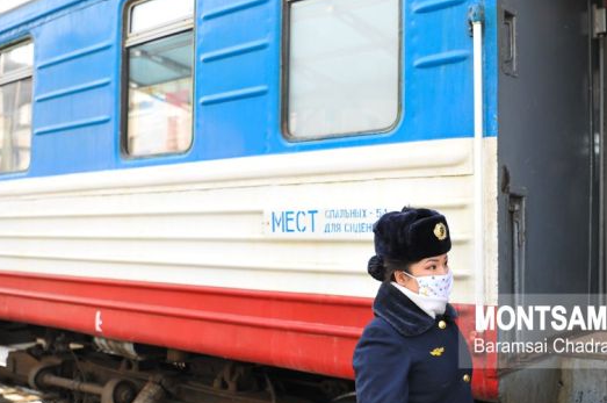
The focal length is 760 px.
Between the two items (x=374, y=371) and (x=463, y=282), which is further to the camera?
(x=463, y=282)

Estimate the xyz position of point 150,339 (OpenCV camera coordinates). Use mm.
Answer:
(-773, 703, 3958)

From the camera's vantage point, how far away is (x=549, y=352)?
298cm

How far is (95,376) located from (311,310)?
2449 mm

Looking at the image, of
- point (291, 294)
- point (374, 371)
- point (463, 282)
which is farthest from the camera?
point (291, 294)

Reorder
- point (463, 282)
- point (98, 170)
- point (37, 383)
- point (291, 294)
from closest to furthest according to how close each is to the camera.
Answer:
point (463, 282) < point (291, 294) < point (98, 170) < point (37, 383)

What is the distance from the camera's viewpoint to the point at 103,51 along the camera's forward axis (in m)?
4.41

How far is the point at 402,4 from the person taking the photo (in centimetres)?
293

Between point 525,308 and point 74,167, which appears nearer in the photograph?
point 525,308

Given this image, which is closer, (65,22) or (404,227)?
(404,227)

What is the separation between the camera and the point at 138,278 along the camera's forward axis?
4022 millimetres

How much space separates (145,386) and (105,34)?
2.01 meters

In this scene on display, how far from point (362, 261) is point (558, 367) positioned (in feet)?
2.90

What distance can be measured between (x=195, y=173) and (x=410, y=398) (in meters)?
1.95

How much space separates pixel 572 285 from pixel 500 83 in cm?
111

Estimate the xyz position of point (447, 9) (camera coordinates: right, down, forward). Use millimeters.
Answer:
(531, -706, 2779)

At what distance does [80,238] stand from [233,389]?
1.27 meters

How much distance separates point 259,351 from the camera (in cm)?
336

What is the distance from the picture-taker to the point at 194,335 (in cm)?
370

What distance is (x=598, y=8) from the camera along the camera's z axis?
357cm

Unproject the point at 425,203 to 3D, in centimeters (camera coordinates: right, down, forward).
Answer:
(45, 1, 279)

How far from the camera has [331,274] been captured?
3071 mm

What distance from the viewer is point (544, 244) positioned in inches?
121
